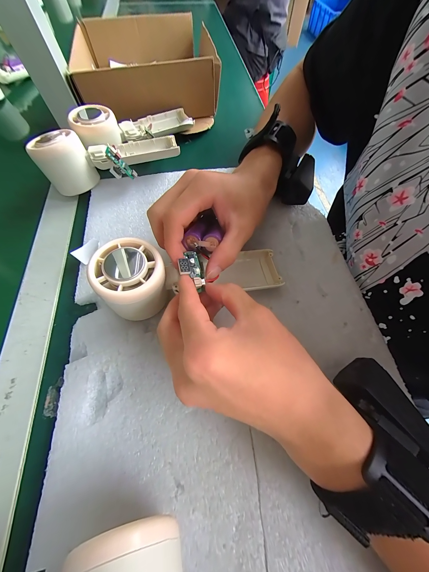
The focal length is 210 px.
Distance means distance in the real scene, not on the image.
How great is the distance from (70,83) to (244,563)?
1.713 feet

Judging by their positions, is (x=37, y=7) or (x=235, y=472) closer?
(x=235, y=472)

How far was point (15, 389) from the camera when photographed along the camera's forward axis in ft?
0.59

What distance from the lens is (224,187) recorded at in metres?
0.18

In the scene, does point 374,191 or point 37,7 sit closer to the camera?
point 374,191

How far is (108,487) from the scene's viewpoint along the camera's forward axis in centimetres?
14.4

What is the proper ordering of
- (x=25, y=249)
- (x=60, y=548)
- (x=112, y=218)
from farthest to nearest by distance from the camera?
(x=25, y=249) > (x=112, y=218) > (x=60, y=548)

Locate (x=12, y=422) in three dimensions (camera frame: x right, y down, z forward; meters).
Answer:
(-0.162, 0.109, 0.170)

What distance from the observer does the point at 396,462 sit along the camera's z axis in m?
0.10

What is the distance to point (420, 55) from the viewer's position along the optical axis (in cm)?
15.0

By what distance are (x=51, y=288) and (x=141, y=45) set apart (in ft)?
1.55

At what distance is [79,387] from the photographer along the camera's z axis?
172 mm

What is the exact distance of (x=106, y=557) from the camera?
0.307 feet

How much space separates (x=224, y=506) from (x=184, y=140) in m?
0.42

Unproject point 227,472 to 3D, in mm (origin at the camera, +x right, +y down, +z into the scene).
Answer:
(9, 131, 149)

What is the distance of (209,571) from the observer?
5.02 inches

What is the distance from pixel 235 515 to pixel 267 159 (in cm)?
29.8

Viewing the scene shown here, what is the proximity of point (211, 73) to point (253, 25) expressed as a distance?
1012 mm

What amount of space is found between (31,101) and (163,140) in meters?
0.39

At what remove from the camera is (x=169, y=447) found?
15.6 centimetres

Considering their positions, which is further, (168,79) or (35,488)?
(168,79)

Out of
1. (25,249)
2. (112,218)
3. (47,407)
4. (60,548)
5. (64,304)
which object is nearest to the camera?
(60,548)

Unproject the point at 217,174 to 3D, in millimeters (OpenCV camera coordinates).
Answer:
(2, -93, 176)
